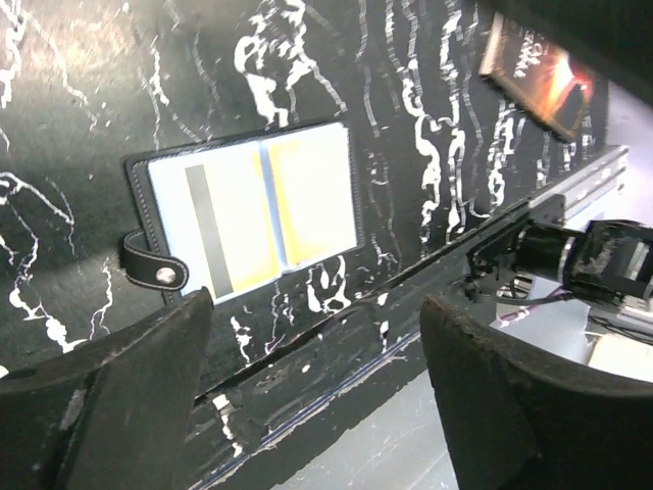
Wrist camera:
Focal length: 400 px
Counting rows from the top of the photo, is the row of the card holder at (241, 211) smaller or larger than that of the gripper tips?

Smaller

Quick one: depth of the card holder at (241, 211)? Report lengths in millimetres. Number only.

256

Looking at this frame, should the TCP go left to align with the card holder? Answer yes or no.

Yes

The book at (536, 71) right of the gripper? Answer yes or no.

Yes

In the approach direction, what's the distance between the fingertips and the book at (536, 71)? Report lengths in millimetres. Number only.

326

